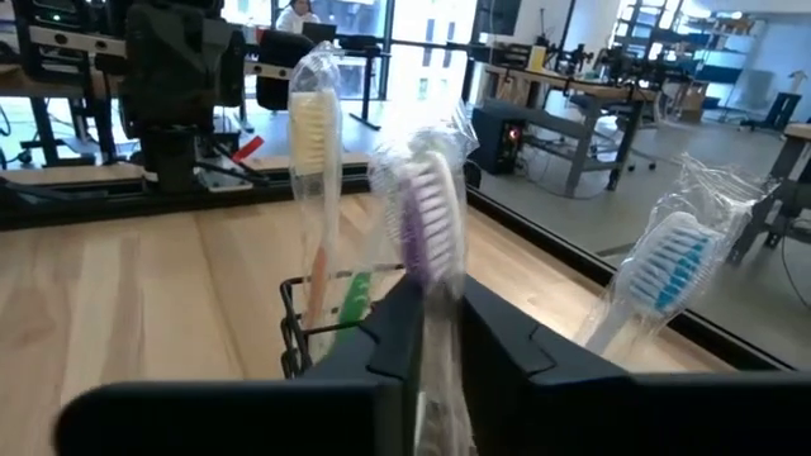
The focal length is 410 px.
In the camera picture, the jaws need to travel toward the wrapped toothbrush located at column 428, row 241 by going up.
